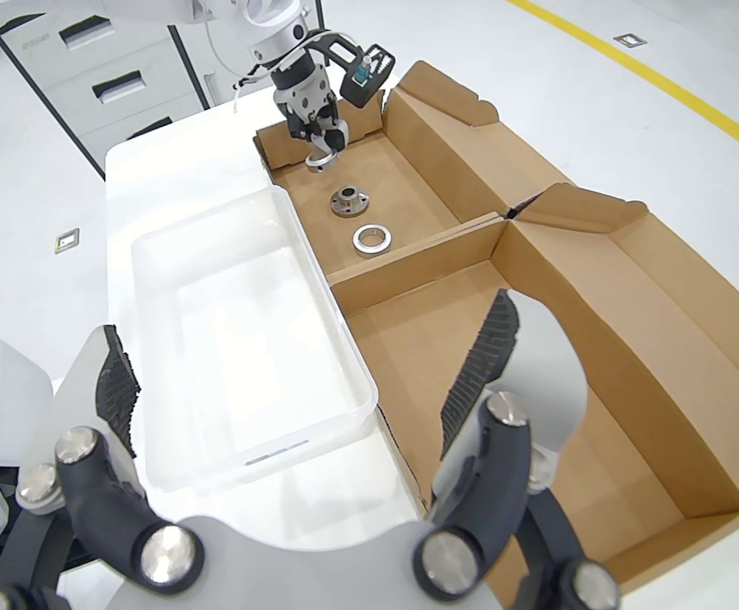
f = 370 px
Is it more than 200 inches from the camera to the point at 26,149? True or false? false
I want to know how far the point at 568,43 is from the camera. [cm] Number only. 202.4
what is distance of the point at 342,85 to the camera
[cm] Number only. 42.5
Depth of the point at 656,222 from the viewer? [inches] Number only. 21.1
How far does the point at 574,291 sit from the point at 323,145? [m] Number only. 0.366
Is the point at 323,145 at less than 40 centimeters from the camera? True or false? false
